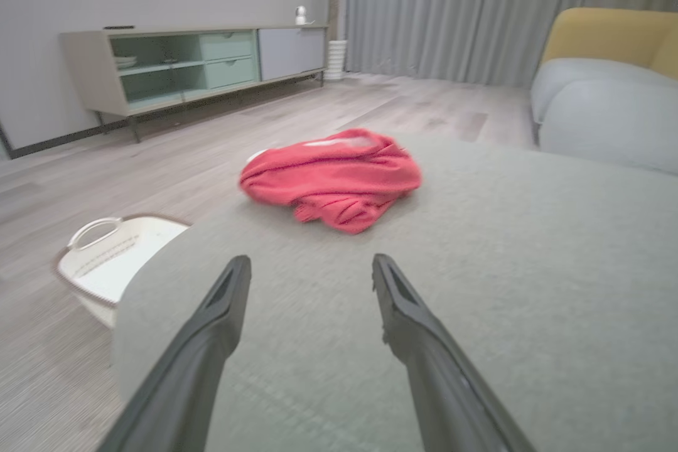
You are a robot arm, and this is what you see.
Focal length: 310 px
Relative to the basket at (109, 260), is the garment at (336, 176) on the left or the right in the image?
right
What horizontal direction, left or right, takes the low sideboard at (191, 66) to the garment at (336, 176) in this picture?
right
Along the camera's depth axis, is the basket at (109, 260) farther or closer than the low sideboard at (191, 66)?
closer
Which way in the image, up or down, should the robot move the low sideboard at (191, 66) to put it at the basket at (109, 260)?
down
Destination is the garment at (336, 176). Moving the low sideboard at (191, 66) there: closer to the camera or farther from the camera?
closer
